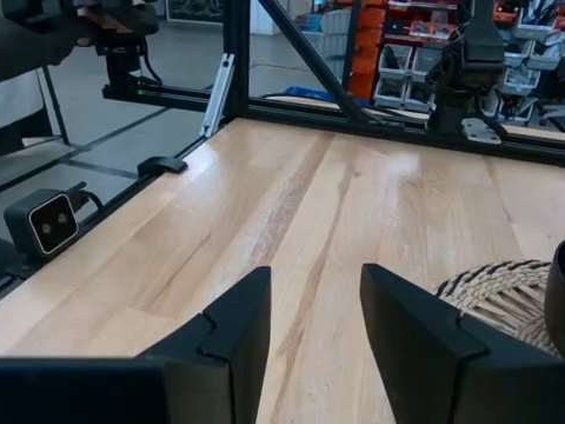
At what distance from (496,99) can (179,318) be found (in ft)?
7.28

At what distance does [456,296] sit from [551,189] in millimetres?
314

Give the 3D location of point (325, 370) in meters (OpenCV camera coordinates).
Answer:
(0.029, 0.108, 0.258)

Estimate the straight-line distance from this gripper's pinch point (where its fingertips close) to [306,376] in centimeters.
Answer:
16.9

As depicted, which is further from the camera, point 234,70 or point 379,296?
point 234,70

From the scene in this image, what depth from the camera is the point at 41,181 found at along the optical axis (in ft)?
7.33

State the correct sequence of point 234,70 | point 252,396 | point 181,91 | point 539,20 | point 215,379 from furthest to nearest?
point 539,20 > point 181,91 > point 234,70 > point 252,396 > point 215,379

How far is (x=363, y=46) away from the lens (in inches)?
90.82

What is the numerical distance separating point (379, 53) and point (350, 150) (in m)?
1.80

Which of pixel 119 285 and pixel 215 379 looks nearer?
pixel 215 379

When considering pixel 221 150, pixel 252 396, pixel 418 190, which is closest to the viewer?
pixel 252 396

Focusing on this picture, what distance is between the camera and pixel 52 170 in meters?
2.38

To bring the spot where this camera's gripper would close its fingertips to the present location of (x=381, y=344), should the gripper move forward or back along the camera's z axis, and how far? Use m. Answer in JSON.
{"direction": "back", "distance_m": 0.020}

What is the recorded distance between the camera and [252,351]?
0.240 ft

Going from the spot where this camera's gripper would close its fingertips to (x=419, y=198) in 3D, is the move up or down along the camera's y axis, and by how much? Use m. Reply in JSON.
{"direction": "up", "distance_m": 0.036}

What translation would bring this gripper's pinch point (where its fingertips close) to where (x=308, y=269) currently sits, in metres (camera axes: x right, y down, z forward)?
(0.015, 0.032, 0.239)

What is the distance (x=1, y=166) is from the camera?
7.773ft

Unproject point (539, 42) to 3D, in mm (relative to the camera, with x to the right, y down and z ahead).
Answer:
(1233, -810, 1835)

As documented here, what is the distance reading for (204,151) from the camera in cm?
56.2

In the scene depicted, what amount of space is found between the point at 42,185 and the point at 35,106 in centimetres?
64.3

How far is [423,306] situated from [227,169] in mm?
458

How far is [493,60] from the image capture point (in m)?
0.54

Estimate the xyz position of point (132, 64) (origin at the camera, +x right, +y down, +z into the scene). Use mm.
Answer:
(-288, -283, 727)

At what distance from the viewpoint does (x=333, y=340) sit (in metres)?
0.28

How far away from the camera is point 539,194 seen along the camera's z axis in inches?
19.69

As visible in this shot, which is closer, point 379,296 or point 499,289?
point 379,296

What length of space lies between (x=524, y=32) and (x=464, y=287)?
6.595ft
